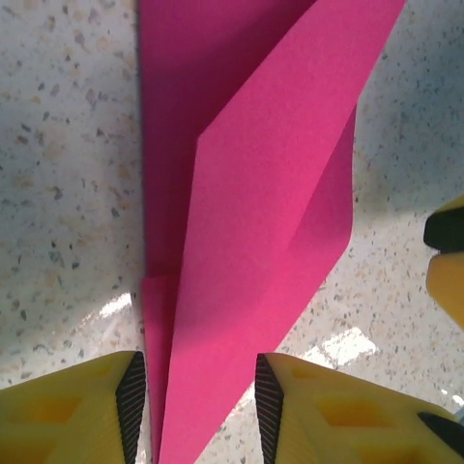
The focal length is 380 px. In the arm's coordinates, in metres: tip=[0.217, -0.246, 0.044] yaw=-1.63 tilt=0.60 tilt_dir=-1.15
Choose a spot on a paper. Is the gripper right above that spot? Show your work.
Paper: pixel (251, 84)
Where the gripper would land: (147, 319)
Error right in the picture ≈ 0.026 m
Error up in the picture ≈ 0.071 m
Picture right, in the arm's axes = (cos(yaw), sin(yaw)) = (cos(-1.63), sin(-1.63)) = (-0.059, -0.998)
Picture up, in the arm's axes = (-sin(yaw), cos(yaw)) = (0.998, -0.059)
Move = error right × picture right + error up × picture up = 0.026 × (-0.059, -0.998) + 0.071 × (0.998, -0.059) = (0.069, -0.030) m
Goal = tip + move = (0.217, -0.246) + (0.069, -0.030) = (0.286, -0.276) m
Distance to move = √(0.069² + (-0.030)²) = 0.075 m
Lined up (within 0.02 m)? 0.075 ≥ 0.02, so no
